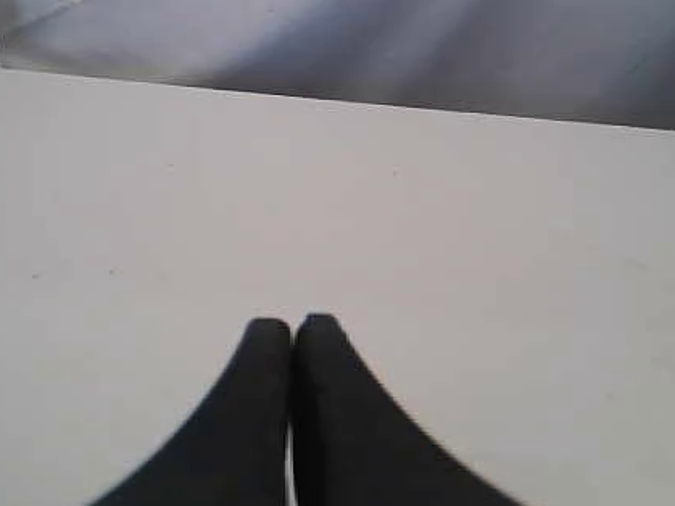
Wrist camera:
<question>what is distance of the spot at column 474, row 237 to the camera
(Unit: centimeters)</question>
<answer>52.2</answer>
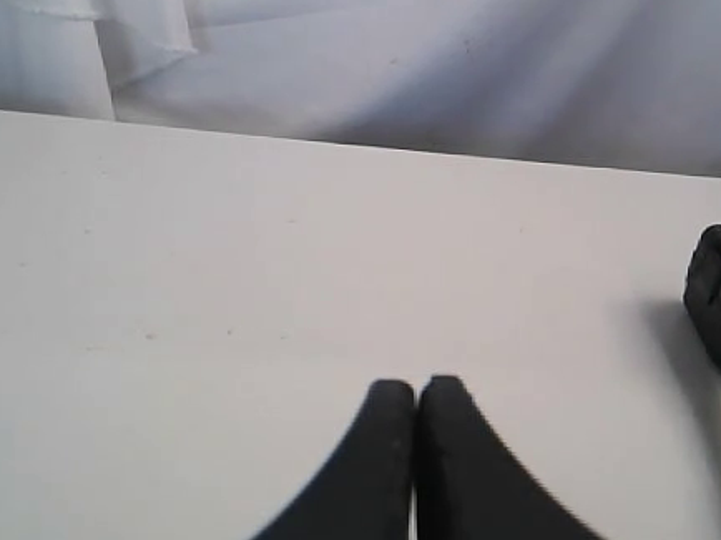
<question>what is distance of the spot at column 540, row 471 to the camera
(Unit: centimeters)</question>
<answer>37.8</answer>
